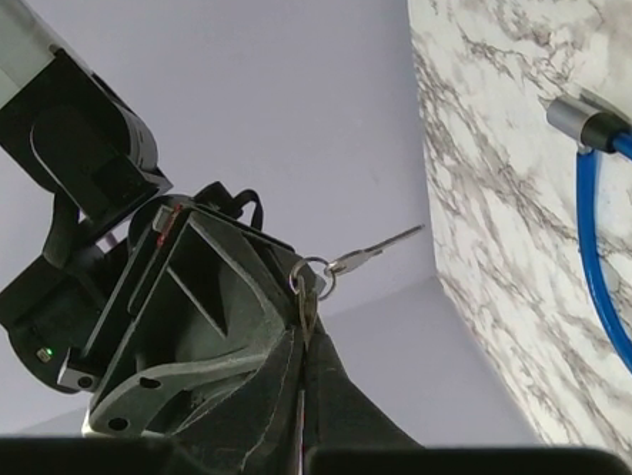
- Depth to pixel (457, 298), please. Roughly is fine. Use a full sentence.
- Pixel (457, 298) is at a depth of 93cm.
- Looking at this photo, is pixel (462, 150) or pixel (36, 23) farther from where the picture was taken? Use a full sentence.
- Comparing how far pixel (462, 150) and pixel (36, 23) are from the camera, the farther is pixel (462, 150).
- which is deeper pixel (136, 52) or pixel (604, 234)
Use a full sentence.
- Of the two, pixel (136, 52) and pixel (604, 234), the farther is pixel (136, 52).
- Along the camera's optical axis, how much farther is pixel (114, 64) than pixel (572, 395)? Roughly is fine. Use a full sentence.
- Pixel (114, 64) sits deeper in the scene than pixel (572, 395), by 11cm.
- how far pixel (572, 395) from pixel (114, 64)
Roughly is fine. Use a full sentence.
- The estimated distance from pixel (114, 64) to pixel (572, 395) is 67cm.
